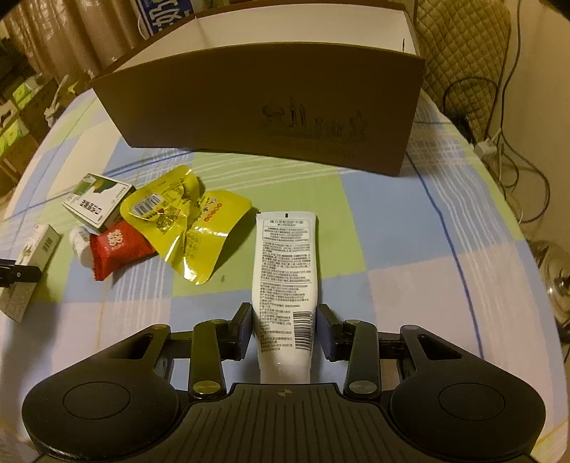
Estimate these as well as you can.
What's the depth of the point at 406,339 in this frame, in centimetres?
7.9
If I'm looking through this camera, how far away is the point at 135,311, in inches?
7.5
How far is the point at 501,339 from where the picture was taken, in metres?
0.138
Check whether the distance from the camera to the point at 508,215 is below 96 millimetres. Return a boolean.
false
